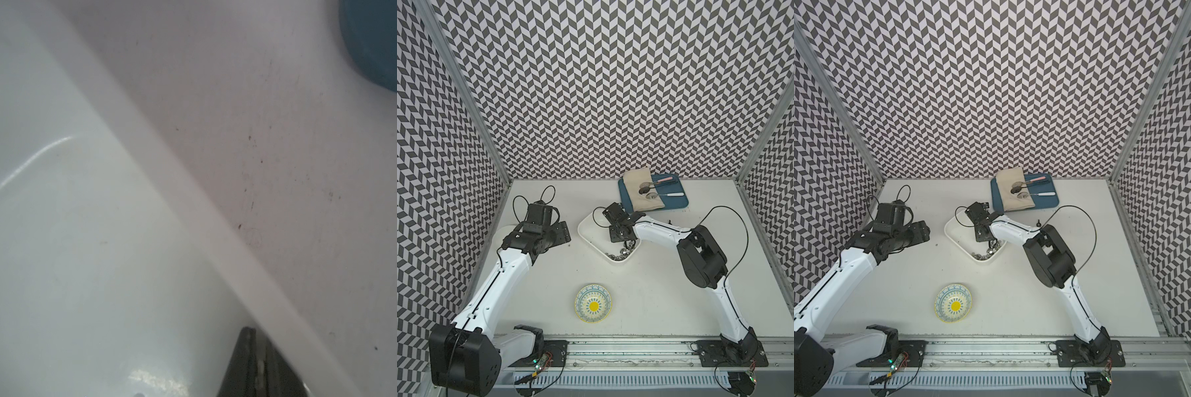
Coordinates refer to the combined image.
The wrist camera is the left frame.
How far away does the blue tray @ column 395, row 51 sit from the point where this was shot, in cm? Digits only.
8.6
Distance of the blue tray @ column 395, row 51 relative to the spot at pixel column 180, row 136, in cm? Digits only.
10.2
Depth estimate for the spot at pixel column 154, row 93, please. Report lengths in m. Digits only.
0.107
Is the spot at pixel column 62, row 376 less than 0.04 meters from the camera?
no
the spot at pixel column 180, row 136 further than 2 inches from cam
yes
